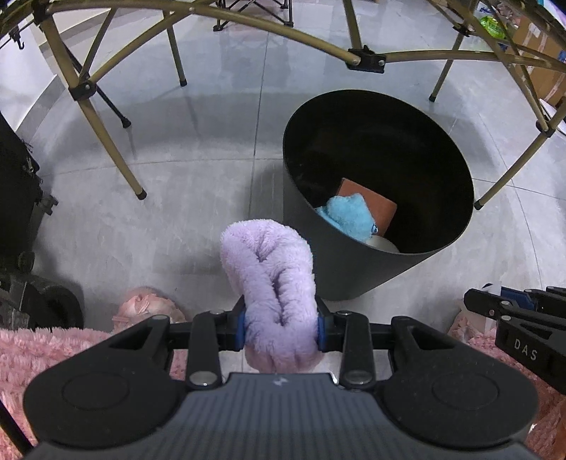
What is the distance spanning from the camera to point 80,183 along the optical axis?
54.3 cm

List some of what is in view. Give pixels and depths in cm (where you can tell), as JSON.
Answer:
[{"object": "black trash bin", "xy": [353, 279]}, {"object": "fluffy lilac cloth", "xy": [272, 279], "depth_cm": 13.7}]

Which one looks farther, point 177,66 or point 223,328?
point 177,66

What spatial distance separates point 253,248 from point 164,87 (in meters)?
0.803

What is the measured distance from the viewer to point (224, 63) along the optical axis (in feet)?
2.405

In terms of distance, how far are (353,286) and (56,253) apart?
0.654 metres

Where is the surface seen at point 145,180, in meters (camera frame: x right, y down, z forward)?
(-0.317, -0.131, 0.543)

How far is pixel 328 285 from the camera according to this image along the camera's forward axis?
361mm

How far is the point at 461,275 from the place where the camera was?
0.473m

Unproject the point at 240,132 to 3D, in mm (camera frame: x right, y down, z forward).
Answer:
(-102, -254, 600)

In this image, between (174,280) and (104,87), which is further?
(104,87)

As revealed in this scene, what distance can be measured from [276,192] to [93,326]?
0.475 meters

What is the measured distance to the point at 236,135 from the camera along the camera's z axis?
23.45 inches

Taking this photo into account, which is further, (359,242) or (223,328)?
(359,242)

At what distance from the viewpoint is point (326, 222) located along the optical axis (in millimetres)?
206

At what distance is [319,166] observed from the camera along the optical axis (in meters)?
0.377

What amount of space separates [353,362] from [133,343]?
0.073 metres

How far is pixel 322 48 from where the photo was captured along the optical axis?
0.778 feet
